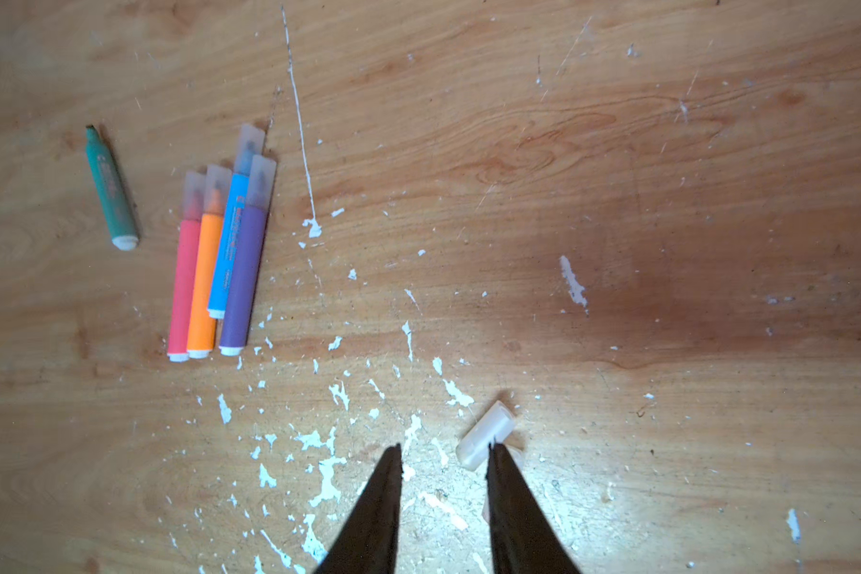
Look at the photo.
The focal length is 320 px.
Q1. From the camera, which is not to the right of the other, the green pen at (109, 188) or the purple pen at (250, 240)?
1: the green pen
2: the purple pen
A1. 1

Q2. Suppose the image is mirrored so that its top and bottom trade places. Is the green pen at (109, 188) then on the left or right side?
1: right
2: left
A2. 2

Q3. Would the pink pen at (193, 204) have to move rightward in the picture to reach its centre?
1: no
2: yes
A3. 2

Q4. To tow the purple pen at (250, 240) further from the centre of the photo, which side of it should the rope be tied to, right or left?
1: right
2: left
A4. 2

